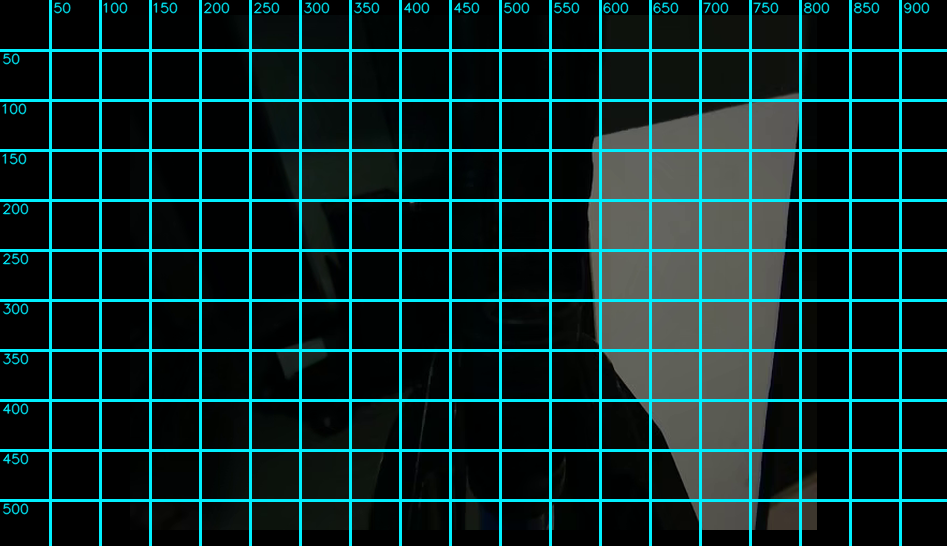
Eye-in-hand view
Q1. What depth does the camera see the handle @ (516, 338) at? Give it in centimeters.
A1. Depth: 7.2cm.

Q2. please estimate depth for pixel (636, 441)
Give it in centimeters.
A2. I'd estimate 7.1cm.

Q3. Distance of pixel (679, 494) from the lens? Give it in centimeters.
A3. 6.5cm.

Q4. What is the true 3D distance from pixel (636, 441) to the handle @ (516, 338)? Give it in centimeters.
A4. That's roughly 2.6cm.

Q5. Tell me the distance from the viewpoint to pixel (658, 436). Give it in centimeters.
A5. Approximately 7.2cm.

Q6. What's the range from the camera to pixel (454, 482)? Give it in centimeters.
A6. 6.7cm, roughly.

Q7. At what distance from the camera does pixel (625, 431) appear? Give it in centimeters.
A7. Somewhere near 7.2cm.

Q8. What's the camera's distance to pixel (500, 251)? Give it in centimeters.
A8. That's 6.9cm.

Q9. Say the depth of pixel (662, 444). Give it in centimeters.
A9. It's about 7.1cm away.

